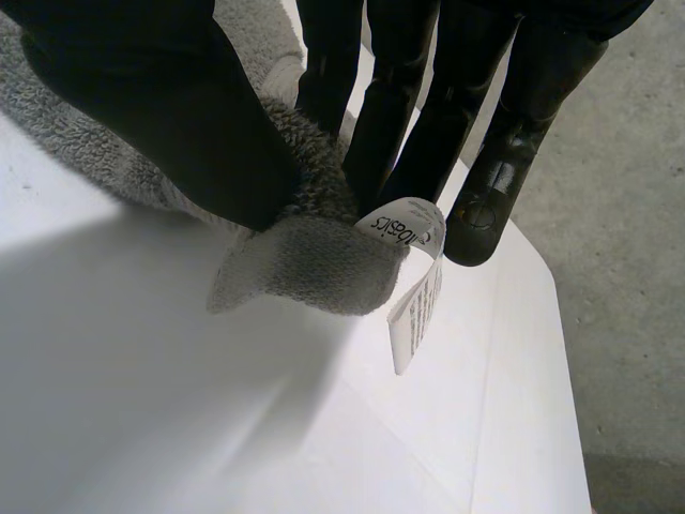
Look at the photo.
**How far from the spot at (460,389) is the spot at (640,263) in cm? Number only.**
60.8

**From the camera, how far is the spot at (531,253) in cm? Number only.**
67.9

**I'd like to know the distance between the spot at (531,253) and the spot at (233,483). Measure in cm. Number only.**
64.3

**How much farther from the camera is the spot at (640,263) than the spot at (233,483) in cm? Number only.**
55.9

**What is the depth value of the spot at (460,389) in cm? Number only.**
27.5

**Range to the spot at (513,160) in cm? Number only.**
11.8

